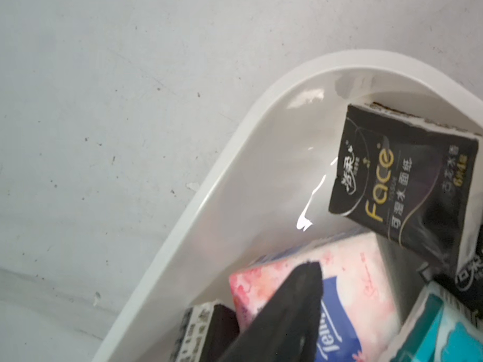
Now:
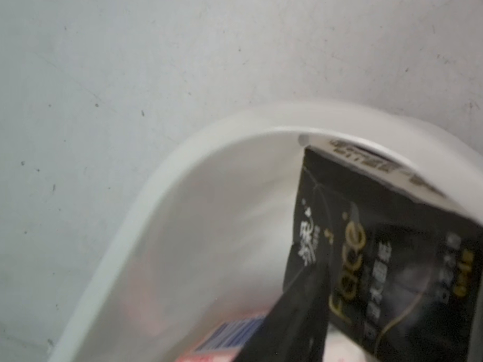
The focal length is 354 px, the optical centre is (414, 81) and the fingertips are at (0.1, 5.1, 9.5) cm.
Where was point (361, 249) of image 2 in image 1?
[390, 166]
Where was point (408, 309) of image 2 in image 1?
[424, 199]
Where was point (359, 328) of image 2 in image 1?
[388, 222]
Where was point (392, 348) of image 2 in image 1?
[412, 230]
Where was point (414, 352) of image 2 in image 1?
[429, 227]
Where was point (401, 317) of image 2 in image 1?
[418, 205]
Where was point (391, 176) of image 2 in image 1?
[410, 119]
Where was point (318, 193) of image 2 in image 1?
[358, 134]
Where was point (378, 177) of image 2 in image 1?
[402, 120]
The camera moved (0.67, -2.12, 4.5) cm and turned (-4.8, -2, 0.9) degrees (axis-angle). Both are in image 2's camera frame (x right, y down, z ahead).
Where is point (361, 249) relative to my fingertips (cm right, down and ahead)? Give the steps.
Match in image 1: (390, 166)
Lens distortion: small
With the camera's turn undone = (390, 166) rotated by (4.8, 2, -0.9) degrees = (404, 135)
Disparity in y = 135 - 249 = -114 px
Pixels from centre = 135 - 81 = 54 px
Depth = (focal length * move down - pixels from centre * move ahead) / disparity = (354 * (-2.12) - 54 * 4.5) / (-114) = (-750.48 - 243) / (-114) = -993.48 / (-114) = 8.7 cm
Right of the camera ≈ -1.3 cm
Down from the camera ≈ 3.8 cm
From the fingertips = (right, down, depth) - fingertips = (-1.3, 3.8, 8.7) - (0.1, 5.1, 9.5) = (-1.4, -1.3, -0.8) cm
Between the fingers? maybe
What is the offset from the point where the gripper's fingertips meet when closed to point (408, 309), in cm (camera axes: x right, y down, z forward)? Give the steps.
Match in image 1: (424, 199)
Lens distortion: small
With the camera's turn undone = (424, 199) rotated by (4.8, 2, -0.9) degrees = (438, 167)
Disparity in y = 167 - 309 = -142 px
Pixels from centre = 167 - 81 = 86 px
Depth = (focal length * move down - pixels from centre * move ahead) / disparity = (354 * (-2.12) - 86 * 4.5) / (-142) = (-750.48 - 387) / (-142) = -1137.48 / (-142) = 8.0 cm
Right of the camera ≈ -0.1 cm
Down from the camera ≈ 4.8 cm
From the fingertips = (right, down, depth) - fingertips = (-0.1, 4.8, 8.0) - (0.1, 5.1, 9.5) = (-0.2, -0.3, -1.5) cm
Between the fingers? yes
